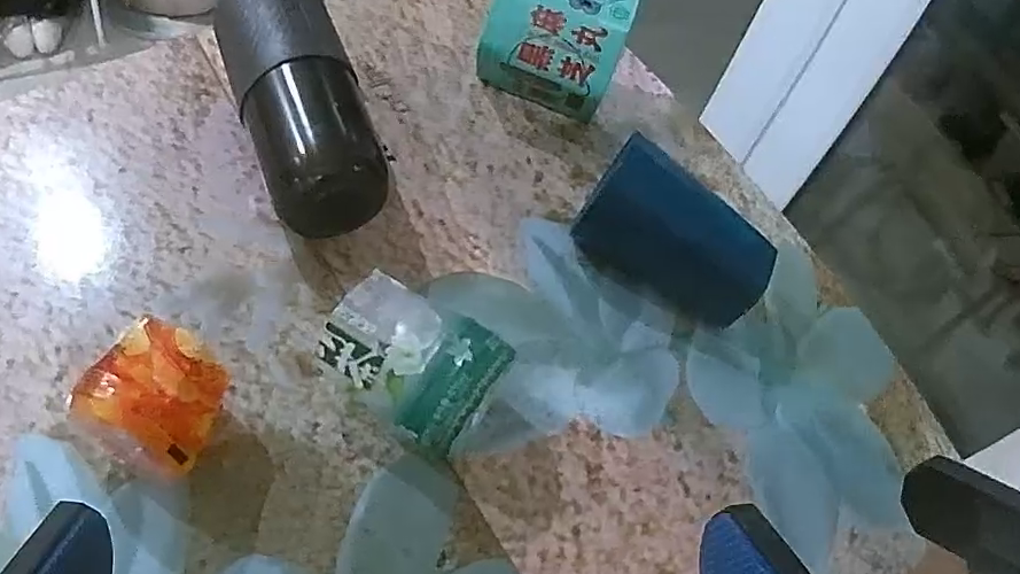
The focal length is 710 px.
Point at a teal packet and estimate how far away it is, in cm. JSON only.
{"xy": [555, 30], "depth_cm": 42.7}
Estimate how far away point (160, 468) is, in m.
0.29
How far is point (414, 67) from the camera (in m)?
0.50
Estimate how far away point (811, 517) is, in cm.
35.8
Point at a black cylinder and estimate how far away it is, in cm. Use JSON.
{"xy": [301, 107], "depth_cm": 37.2}
